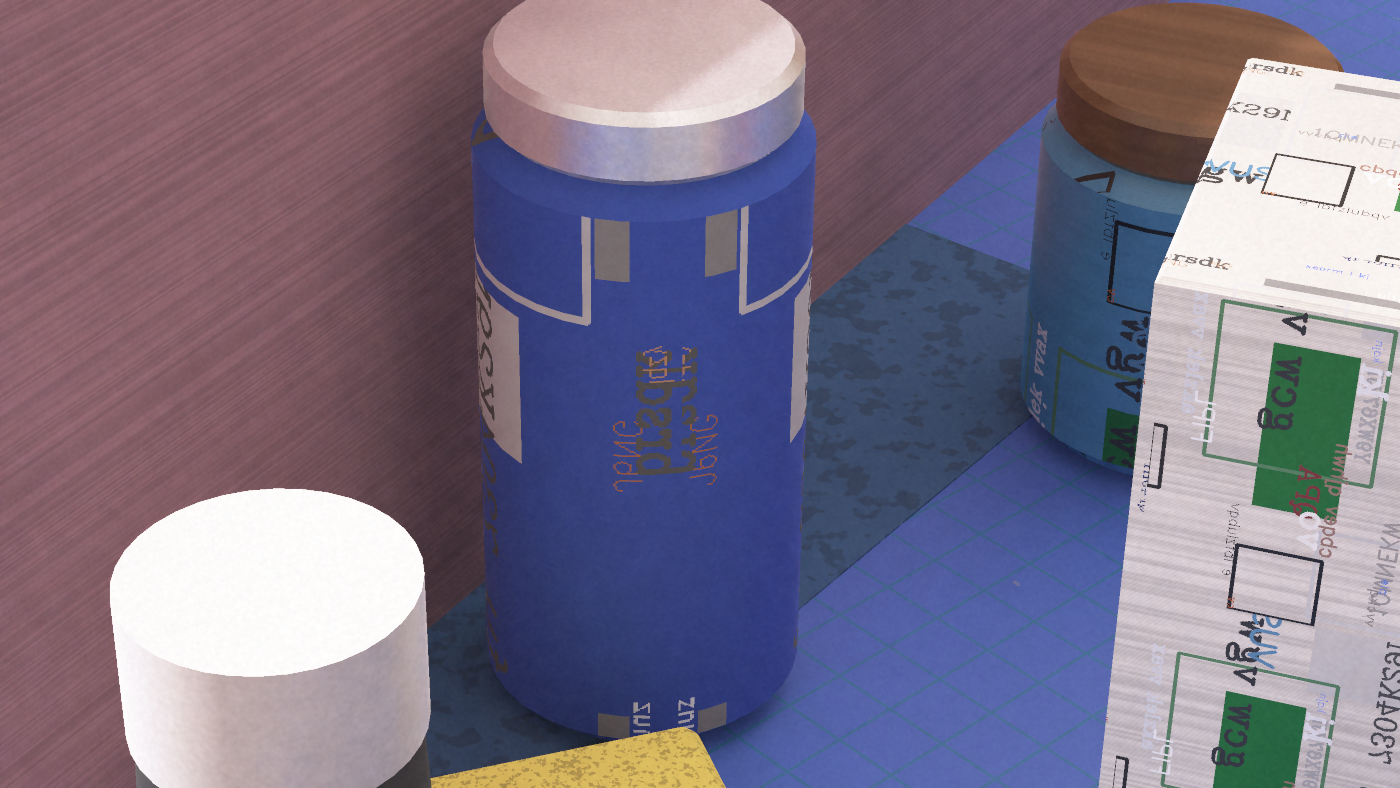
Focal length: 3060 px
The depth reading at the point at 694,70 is 562 mm.
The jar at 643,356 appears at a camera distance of 571 mm.
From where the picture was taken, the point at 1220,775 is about 428 mm away.
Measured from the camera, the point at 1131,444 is 702 mm away.
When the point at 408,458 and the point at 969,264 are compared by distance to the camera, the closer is the point at 408,458.
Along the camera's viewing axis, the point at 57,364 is 526 mm out.
